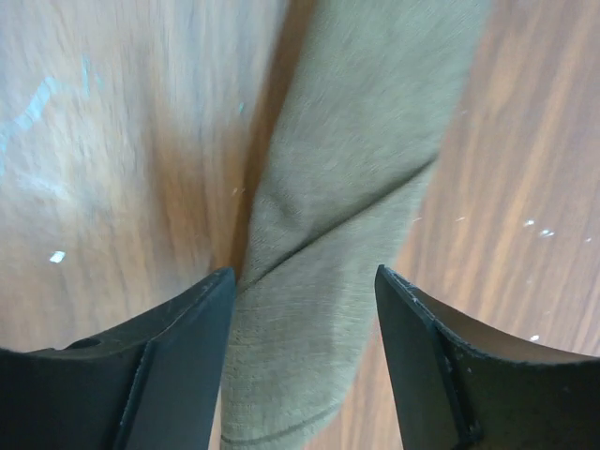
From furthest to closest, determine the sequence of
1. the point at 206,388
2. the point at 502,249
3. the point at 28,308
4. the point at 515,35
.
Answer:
1. the point at 502,249
2. the point at 515,35
3. the point at 28,308
4. the point at 206,388

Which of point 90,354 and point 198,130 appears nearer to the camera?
point 90,354

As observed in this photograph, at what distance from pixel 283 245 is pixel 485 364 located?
0.12 metres

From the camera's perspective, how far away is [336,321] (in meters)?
0.20

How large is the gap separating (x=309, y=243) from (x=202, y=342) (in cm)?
8.3

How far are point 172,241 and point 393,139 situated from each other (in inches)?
4.40

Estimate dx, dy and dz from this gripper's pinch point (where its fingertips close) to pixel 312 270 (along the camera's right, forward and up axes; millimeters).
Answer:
(4, 31, -1)

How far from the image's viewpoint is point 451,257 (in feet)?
0.76

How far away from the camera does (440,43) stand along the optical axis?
16.1 cm

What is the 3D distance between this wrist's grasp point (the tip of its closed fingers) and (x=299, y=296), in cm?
3.7

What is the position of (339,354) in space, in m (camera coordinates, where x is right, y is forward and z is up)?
(0.018, 0.204, -0.069)

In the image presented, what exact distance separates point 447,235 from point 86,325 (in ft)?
0.65

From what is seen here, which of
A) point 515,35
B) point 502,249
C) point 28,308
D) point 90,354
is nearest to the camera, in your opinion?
point 90,354

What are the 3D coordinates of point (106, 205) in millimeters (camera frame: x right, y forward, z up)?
(-83, 152, 10)

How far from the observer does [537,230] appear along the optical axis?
25.3 centimetres

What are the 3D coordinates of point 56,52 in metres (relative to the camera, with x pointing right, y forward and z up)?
(-0.089, 0.130, 0.063)

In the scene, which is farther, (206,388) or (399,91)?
(399,91)

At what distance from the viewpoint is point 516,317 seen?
27.8cm

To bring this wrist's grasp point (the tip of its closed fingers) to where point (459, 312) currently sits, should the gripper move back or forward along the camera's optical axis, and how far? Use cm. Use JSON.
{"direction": "back", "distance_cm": 5.0}

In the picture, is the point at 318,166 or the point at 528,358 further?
the point at 318,166

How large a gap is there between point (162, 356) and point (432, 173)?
15.6 cm

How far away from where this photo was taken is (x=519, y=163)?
226 mm

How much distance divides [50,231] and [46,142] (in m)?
0.04

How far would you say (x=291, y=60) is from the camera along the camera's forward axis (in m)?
0.16

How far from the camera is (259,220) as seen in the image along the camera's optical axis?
0.17m

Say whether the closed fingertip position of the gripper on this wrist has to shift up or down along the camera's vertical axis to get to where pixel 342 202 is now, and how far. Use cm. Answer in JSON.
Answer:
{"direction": "up", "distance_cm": 3.1}

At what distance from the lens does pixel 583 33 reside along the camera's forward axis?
21.1cm
